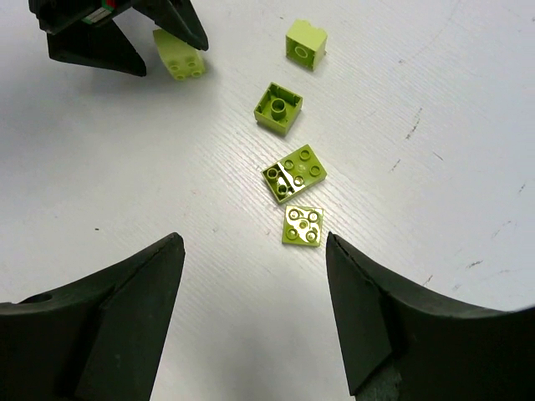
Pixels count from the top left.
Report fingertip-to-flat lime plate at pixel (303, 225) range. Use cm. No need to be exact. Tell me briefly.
Approximately 13cm.
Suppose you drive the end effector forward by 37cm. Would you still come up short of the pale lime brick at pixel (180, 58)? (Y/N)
N
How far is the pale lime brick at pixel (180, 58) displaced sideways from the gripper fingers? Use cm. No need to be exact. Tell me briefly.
7cm to the left.
